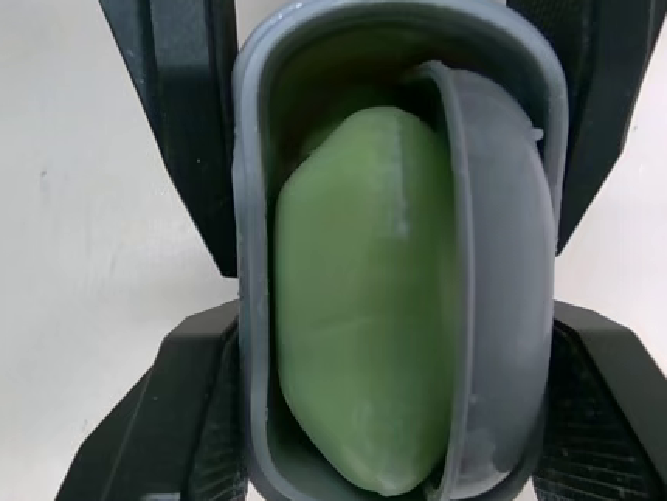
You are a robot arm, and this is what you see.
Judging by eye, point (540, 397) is 6.8 cm from the camera.
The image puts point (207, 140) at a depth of 7.1 cm.
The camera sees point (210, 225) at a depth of 7.3 cm.
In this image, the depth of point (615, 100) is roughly 7.4 cm.
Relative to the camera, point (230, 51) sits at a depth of 7.3 cm.
